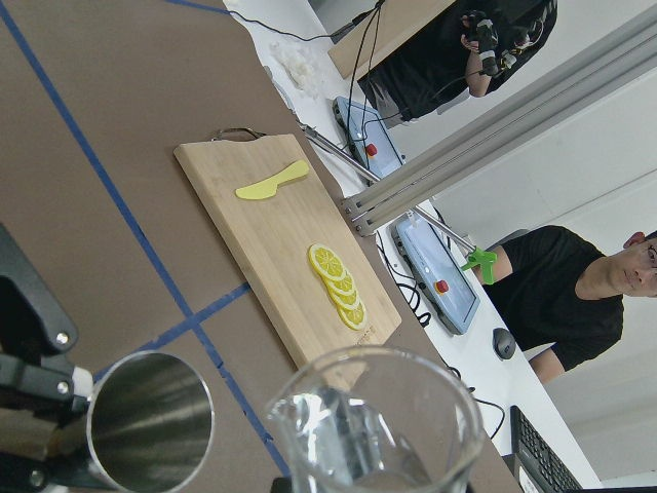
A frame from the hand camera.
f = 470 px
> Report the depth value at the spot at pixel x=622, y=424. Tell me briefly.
The spot at pixel x=622, y=424 sits about 219.9 cm away.
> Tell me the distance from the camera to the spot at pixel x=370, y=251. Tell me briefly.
That's 75.5 cm.
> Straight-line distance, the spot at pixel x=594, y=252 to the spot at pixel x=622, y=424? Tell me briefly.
About 119.4 cm.
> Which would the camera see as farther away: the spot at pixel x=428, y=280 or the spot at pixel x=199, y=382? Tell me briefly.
That would be the spot at pixel x=428, y=280.
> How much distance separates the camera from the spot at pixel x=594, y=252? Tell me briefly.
The depth is 150.0 cm.
